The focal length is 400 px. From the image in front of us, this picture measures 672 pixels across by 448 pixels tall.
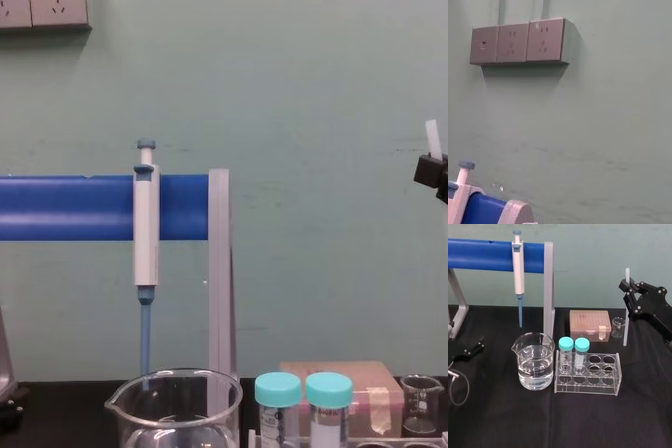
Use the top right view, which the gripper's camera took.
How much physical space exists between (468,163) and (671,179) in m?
0.40

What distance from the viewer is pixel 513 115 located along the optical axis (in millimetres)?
898

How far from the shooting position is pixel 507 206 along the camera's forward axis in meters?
0.39

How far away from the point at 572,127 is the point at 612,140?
0.09 metres

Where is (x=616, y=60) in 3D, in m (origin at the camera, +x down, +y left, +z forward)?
(-0.096, -0.104, 0.771)

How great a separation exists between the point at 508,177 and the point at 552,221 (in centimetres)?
15.0

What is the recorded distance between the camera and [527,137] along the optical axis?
871 mm

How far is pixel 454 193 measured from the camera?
0.41 m

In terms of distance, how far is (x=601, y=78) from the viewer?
2.575 ft

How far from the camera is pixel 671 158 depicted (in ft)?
2.29

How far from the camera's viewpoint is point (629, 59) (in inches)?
29.83

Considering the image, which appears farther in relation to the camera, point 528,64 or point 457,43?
point 457,43

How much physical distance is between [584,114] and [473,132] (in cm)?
31.4

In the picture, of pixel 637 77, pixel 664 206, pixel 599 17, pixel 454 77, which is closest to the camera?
pixel 664 206

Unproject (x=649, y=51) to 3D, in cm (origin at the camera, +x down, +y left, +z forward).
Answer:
(-10.6, -15.7, 73.9)

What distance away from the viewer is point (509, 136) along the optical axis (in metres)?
0.90

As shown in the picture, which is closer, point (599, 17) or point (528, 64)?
point (599, 17)

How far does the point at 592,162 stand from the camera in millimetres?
778

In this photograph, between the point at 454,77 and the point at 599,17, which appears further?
the point at 454,77

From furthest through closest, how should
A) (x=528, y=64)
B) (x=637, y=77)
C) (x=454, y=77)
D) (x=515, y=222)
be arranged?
(x=454, y=77)
(x=528, y=64)
(x=637, y=77)
(x=515, y=222)

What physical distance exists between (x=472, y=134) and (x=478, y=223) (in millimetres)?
578

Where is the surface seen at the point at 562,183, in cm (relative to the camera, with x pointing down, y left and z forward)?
(14.8, -0.4, 81.0)

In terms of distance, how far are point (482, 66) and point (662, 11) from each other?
437 mm
